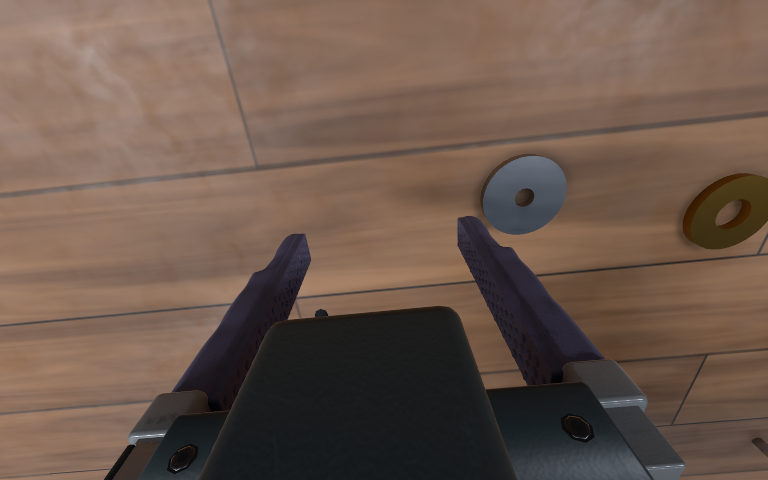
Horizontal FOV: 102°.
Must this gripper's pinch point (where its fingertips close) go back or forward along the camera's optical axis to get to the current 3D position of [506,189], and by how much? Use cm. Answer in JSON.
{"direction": "forward", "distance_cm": 8.4}

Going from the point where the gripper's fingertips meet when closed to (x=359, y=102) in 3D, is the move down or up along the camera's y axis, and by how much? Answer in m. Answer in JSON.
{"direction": "up", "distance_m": 0.101}

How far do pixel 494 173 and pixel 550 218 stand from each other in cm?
6.6

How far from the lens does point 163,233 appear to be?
274 millimetres

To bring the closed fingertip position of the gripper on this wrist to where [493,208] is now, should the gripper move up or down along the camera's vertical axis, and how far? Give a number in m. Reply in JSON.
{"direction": "up", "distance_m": 0.026}

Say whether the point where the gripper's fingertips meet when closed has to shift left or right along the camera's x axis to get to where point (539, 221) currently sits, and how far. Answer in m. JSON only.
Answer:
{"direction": "right", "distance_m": 0.134}

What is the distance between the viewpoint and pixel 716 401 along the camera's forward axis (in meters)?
0.391

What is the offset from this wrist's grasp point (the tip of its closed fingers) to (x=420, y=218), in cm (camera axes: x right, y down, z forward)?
(3.3, -1.8, 10.3)

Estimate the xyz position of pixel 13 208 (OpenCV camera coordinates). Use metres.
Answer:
(-0.311, -0.026, 0.261)

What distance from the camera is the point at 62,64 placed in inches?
8.47

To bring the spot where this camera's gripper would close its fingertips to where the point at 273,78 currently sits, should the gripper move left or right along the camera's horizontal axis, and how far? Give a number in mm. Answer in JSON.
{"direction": "left", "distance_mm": 78}

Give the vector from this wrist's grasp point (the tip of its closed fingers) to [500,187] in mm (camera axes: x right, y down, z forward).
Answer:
(95, -42, 83)

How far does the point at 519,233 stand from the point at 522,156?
0.067m

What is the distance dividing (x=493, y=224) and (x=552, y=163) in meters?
0.065

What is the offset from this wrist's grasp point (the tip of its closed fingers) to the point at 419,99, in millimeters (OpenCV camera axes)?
(27, -103, 60)

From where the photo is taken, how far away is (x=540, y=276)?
301 millimetres

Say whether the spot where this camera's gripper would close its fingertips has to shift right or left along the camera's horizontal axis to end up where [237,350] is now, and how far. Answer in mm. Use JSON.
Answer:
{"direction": "left", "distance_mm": 42}

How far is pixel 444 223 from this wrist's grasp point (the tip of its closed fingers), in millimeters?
120

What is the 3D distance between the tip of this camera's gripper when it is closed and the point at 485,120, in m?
0.137

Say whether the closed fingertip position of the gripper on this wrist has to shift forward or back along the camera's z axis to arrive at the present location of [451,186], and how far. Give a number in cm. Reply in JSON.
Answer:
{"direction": "forward", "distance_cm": 9.1}
